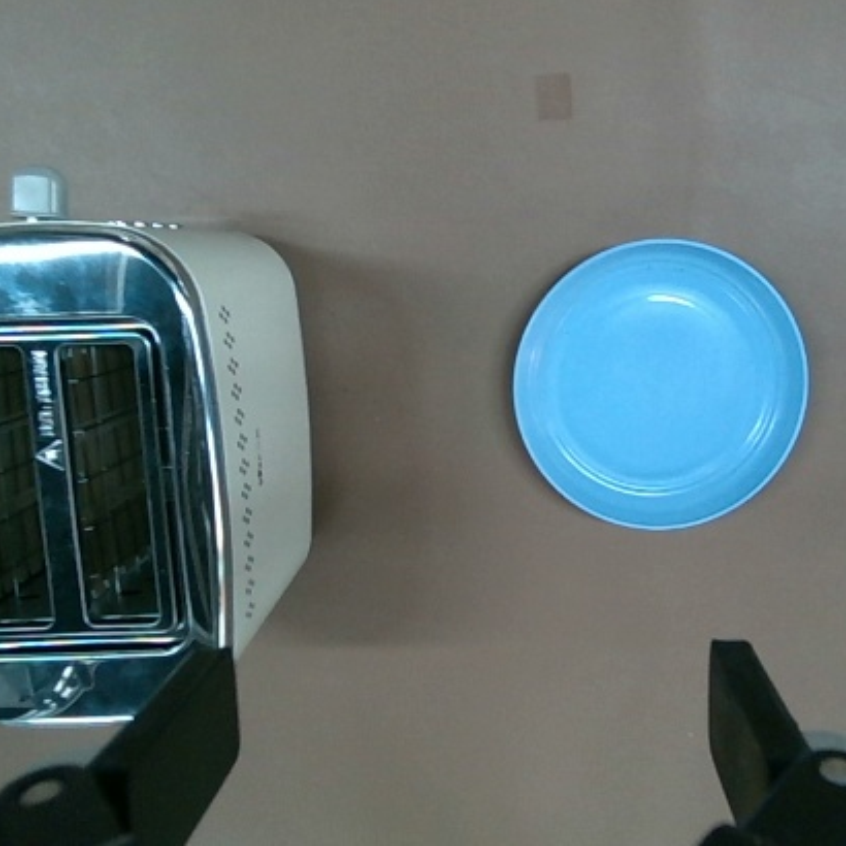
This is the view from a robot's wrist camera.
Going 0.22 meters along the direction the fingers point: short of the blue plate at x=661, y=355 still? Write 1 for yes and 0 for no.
1

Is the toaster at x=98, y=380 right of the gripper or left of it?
Left.

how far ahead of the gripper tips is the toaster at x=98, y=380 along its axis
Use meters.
0.230 meters.

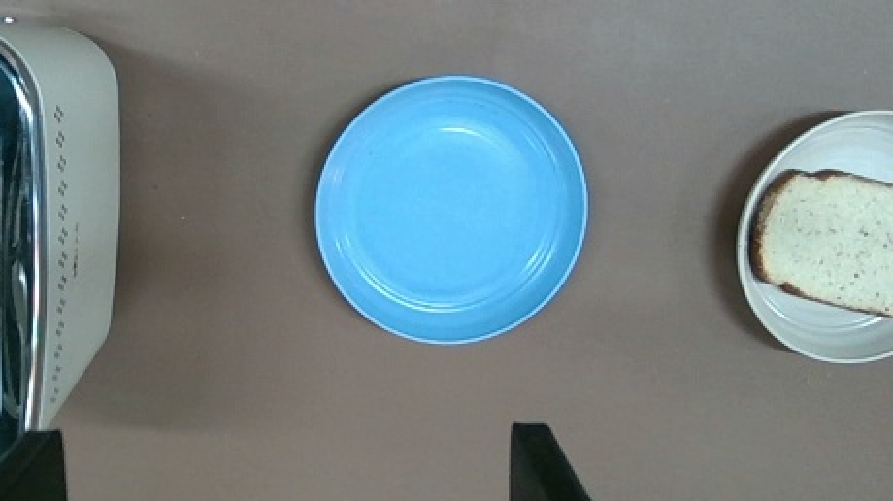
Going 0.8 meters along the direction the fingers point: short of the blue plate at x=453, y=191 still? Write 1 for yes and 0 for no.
0

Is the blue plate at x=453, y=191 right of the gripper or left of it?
Right.

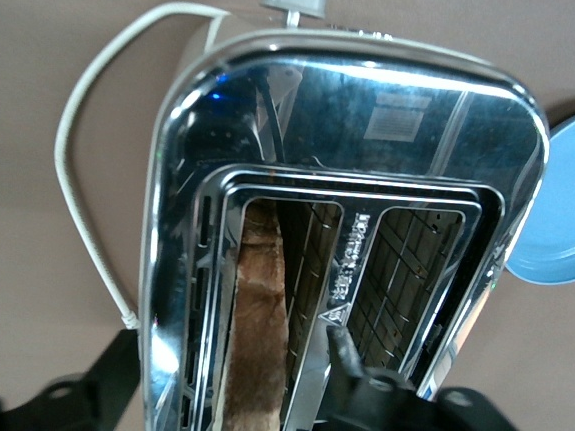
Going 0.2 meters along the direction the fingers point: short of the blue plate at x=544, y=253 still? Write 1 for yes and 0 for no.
1

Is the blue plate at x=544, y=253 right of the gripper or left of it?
Right.

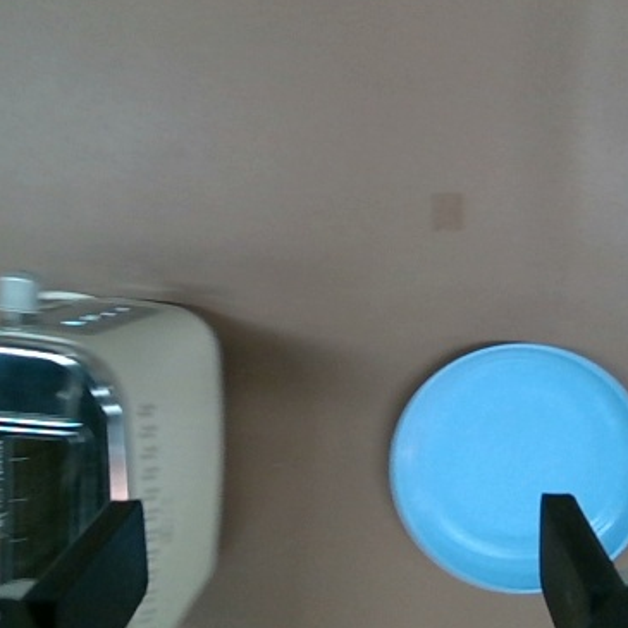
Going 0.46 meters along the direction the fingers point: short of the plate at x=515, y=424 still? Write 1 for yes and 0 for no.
0

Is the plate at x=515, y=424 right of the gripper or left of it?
Right.

